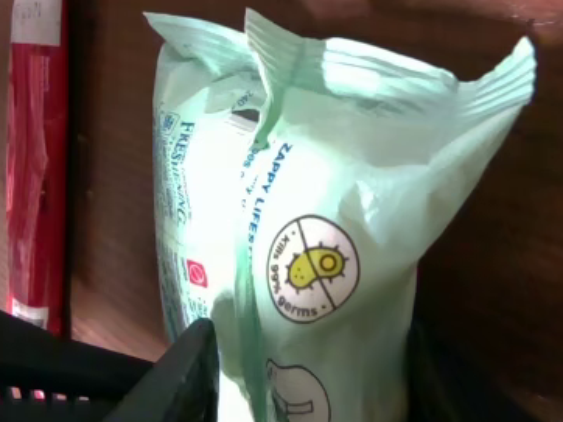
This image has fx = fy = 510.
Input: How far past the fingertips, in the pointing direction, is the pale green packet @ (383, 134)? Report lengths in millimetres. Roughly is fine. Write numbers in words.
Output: eight millimetres
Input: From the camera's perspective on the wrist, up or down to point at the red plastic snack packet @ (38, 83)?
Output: up
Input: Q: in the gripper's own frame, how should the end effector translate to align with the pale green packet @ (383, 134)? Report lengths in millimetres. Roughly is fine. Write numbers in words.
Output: right fifteen millimetres and up forty-two millimetres
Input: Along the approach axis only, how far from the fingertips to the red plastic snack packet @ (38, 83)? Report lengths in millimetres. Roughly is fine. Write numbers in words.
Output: seventy-eight millimetres
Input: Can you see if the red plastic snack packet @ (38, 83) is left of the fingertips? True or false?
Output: true
